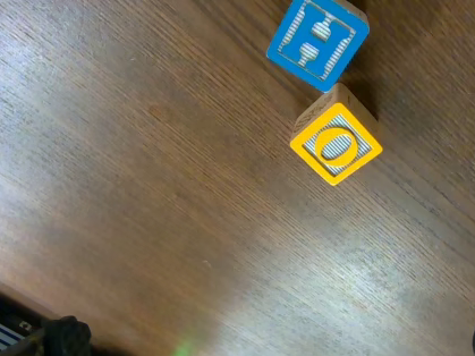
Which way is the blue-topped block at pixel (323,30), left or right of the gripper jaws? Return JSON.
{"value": "right"}
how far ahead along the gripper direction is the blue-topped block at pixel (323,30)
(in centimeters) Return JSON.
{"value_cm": 8.1}
